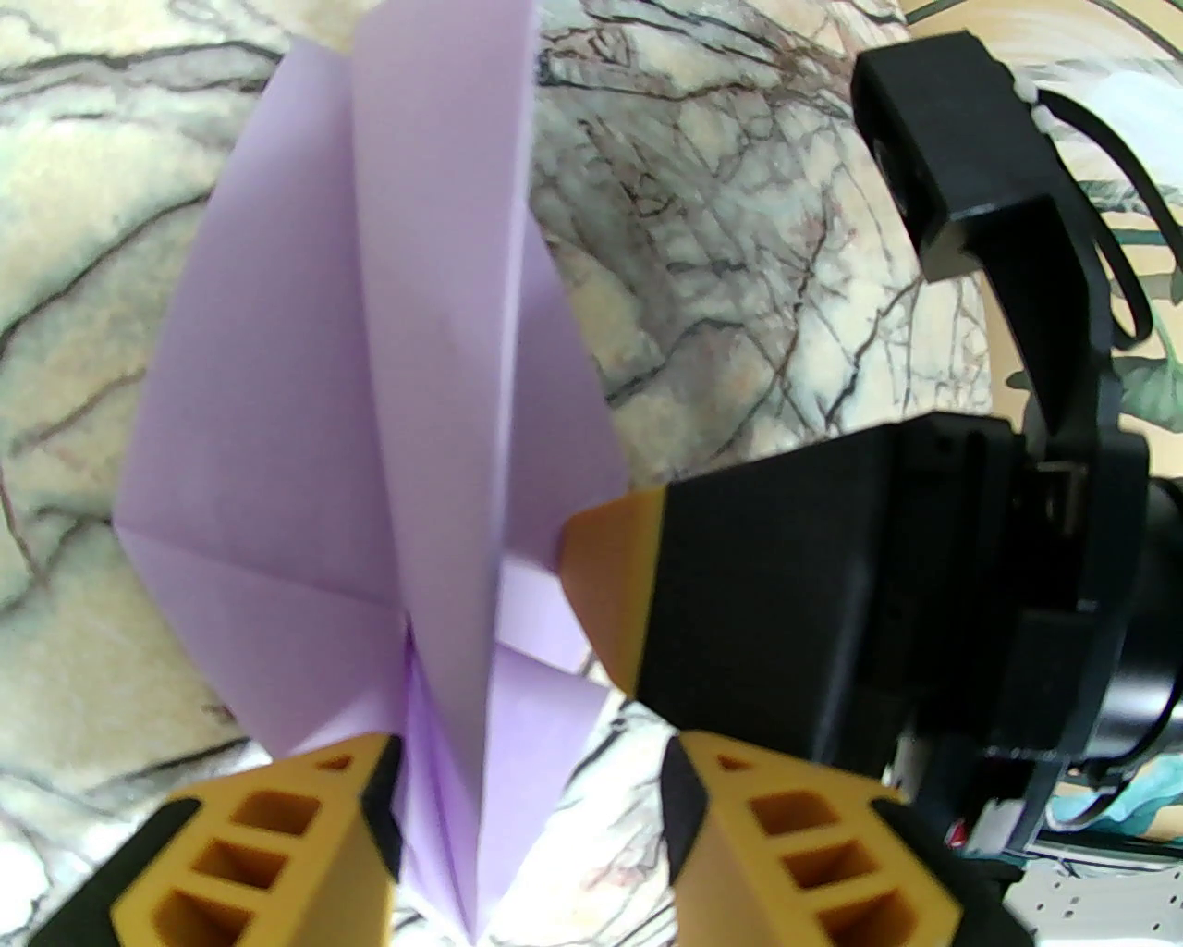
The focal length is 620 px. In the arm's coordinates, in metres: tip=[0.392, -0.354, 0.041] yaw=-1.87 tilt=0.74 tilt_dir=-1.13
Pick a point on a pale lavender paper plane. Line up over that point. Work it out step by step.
Pale lavender paper plane: pixel (298, 386)
Going straight down, the gripper lands at: (462, 713)
Error right in the picture: about -0.024 m
Error up in the picture: about 0.057 m
Picture right, in the arm's axes = (cos(yaw), sin(yaw)) = (cos(-1.87), sin(-1.87)) = (-0.295, -0.956)
Picture up, in the arm's axes = (-sin(yaw), cos(yaw)) = (0.956, -0.295)
Move = error right * picture right + error up * picture up = -0.024 * (-0.295, -0.956) + 0.057 * (0.956, -0.295) = (0.062, 0.006) m
Goal = tip + move = (0.392, -0.354) + (0.062, 0.006) = (0.454, -0.348) m
Length of the move = sqrt(0.062^2 + 0.006^2) = 0.062 m
Lined up before moving (within 0.02 m)? 0.062 >= 0.02, so no
